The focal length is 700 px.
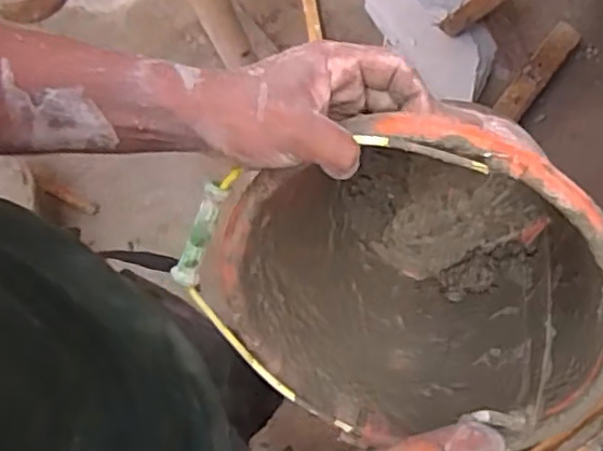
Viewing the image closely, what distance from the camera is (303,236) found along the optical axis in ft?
1.982

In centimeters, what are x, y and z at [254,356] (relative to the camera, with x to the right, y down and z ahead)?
(-3.2, 10.0, 53.5)

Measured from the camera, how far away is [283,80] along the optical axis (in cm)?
42.2

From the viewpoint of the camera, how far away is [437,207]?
0.652 meters

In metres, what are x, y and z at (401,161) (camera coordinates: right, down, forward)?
(0.093, -0.057, 0.632)

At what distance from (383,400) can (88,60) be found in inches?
13.10

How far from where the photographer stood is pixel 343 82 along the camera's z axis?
16.99 inches

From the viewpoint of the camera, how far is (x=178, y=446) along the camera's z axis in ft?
1.512

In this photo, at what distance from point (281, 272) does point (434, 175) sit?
0.174 meters

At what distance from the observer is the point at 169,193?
5.324 ft

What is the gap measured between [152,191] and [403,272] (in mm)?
1032

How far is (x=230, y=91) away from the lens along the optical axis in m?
0.425

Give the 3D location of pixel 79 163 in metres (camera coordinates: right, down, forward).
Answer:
(-0.483, -0.132, 1.695)

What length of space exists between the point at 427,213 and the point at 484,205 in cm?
5.5

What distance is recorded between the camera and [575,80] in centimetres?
153.7

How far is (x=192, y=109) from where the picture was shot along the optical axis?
0.427 metres

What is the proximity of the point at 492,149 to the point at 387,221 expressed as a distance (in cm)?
25.9
